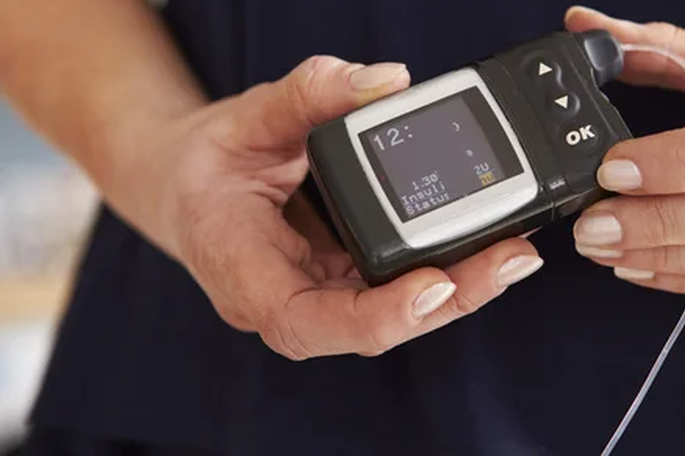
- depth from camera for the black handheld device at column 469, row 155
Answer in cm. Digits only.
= 36.5
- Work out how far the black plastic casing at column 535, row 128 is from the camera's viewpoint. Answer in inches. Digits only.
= 14.5
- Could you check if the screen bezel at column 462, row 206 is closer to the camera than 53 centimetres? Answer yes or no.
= Yes
